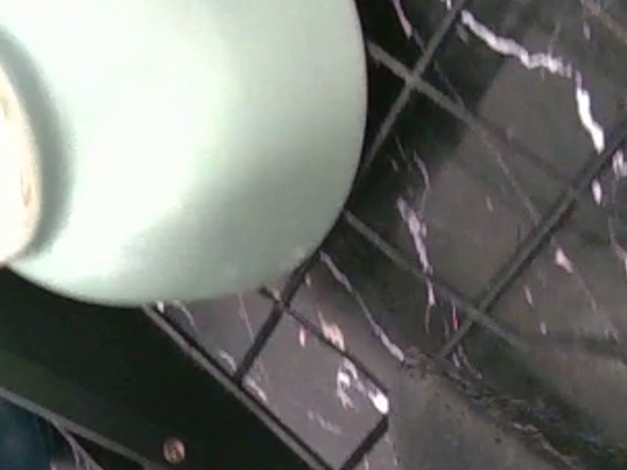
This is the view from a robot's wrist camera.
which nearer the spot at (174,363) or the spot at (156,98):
spot at (156,98)
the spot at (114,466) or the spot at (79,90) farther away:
spot at (114,466)
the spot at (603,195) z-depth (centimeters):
20.0
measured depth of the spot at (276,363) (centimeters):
27.1
